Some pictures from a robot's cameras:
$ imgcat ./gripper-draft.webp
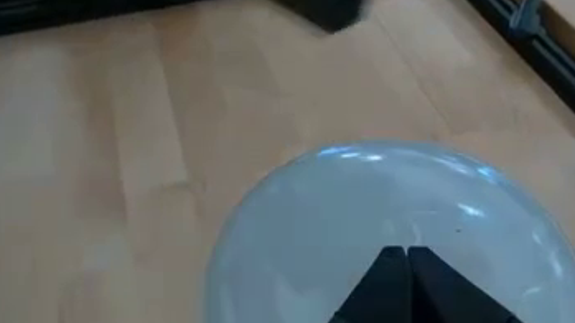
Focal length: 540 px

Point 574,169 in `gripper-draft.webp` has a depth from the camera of 14.0 inches.
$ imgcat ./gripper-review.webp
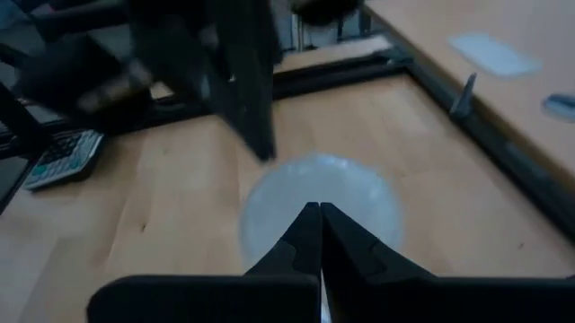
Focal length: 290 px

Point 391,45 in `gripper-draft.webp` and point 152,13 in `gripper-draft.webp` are 8.5 inches apart.
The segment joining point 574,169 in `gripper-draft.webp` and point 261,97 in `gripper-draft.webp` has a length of 9.2 inches.
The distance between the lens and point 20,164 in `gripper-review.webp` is 20.7 inches.
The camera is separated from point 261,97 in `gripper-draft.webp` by 16.7 inches.
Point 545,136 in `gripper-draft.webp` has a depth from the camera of 14.9 inches.
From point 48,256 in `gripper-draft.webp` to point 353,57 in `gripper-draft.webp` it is 10.5 inches.
